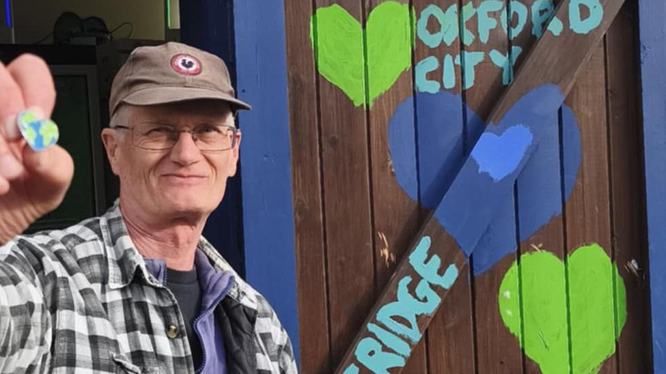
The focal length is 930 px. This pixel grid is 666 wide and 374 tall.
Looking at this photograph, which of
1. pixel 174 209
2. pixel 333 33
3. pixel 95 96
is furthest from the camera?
pixel 95 96

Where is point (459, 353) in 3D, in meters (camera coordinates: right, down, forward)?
(0.33, 0.44, 2.47)

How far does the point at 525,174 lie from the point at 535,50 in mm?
322

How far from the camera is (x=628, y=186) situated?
2.55m

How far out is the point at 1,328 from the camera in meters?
1.16

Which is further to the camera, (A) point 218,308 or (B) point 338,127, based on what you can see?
(B) point 338,127

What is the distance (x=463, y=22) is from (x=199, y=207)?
42.0 inches

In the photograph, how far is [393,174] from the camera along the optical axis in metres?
2.43

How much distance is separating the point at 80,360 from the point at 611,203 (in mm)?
1577

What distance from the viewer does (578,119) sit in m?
2.52

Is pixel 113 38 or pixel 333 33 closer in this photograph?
pixel 333 33

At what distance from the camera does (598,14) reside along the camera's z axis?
248 centimetres

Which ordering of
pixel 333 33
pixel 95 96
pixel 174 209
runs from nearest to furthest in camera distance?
pixel 174 209
pixel 333 33
pixel 95 96

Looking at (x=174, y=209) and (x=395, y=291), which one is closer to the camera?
(x=174, y=209)

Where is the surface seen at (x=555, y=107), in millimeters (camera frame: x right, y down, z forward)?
(577, -206, 2464)

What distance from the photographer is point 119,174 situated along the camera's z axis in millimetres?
1766

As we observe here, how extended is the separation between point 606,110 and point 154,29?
8.89ft

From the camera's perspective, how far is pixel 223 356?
5.72 feet

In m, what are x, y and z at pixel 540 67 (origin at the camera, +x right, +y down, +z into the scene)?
(0.54, -0.31, 2.45)

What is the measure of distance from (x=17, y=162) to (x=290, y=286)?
151cm

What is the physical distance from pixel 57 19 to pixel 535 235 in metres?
2.75

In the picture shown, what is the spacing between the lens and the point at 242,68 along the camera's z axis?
2.28m

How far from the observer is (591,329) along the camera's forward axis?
2532 millimetres
